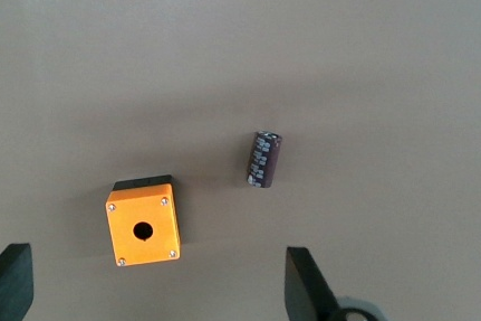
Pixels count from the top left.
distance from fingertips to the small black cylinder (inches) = 14.0
